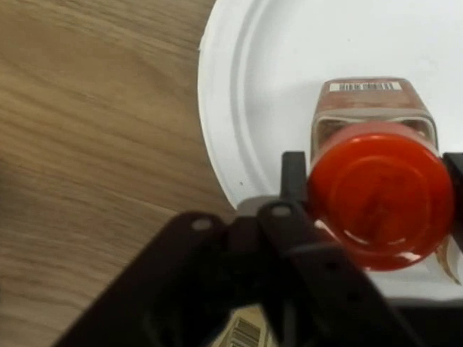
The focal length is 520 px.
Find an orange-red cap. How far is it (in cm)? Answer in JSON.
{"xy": [381, 199], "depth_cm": 15.1}
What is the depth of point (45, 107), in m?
0.279
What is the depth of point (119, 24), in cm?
27.1
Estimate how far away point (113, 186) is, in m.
0.284
